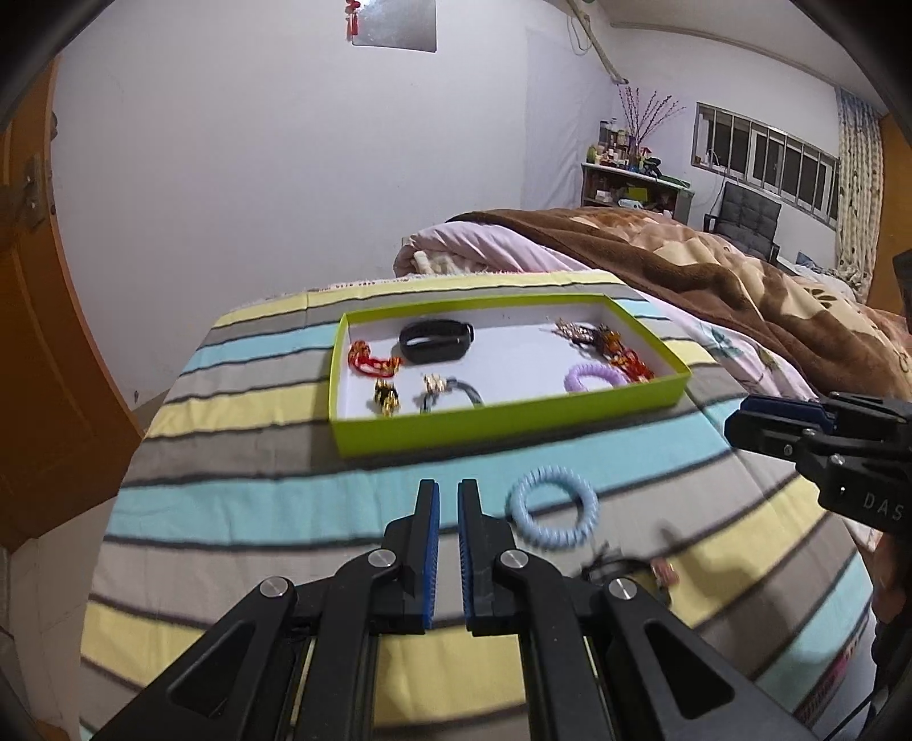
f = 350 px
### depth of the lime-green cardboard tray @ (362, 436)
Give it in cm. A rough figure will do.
about 21 centimeters

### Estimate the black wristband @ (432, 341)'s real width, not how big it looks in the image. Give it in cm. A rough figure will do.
about 6 centimeters

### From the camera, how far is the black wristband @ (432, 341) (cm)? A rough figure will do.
about 30 centimeters

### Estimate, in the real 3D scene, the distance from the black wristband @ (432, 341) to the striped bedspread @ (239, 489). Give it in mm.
about 193 millimeters

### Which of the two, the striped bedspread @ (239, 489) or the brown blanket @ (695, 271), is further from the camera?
the brown blanket

